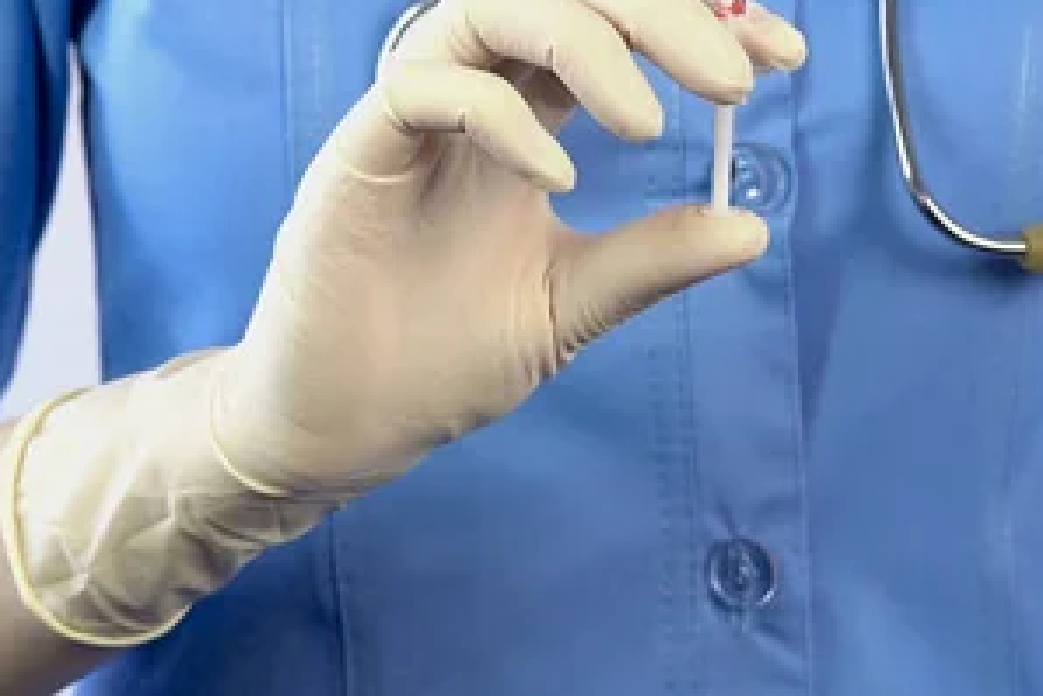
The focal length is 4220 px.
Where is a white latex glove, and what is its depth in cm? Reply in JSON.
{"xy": [386, 292], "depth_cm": 92.4}
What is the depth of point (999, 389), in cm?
103.8
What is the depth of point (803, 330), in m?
1.030
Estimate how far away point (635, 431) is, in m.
1.023
